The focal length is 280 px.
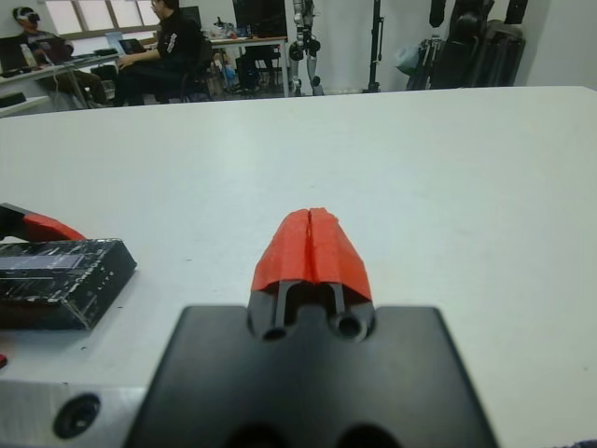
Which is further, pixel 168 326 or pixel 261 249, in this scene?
pixel 261 249

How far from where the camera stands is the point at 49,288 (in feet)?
0.495

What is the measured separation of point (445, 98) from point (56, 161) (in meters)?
0.706

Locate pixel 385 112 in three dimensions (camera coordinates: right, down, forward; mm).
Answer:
(145, -239, 515)

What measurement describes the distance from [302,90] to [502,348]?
300.2 centimetres

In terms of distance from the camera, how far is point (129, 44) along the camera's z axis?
9.721ft

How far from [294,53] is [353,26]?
0.574 meters

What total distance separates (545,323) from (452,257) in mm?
62

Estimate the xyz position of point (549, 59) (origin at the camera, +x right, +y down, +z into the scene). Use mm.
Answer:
(1635, -1231, 1817)

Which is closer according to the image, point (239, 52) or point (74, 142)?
point (74, 142)

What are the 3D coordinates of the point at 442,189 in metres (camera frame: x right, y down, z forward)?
(0.130, -0.050, 0.268)

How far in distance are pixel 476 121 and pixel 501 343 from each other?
428 mm

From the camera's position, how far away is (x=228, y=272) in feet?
0.626

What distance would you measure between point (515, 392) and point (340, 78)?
298.1 centimetres

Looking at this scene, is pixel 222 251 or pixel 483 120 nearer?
pixel 222 251

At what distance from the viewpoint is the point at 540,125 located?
41.2cm

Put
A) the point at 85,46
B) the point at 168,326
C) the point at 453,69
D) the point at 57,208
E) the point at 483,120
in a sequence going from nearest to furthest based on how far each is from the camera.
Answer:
the point at 168,326
the point at 57,208
the point at 483,120
the point at 453,69
the point at 85,46

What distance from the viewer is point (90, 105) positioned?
2.581 m

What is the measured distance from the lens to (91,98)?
2.606 meters

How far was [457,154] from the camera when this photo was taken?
33.9 cm

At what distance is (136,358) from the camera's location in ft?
0.466

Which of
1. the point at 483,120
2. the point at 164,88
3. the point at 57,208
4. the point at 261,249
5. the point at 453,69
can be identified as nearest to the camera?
the point at 261,249

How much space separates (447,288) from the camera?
0.168 metres
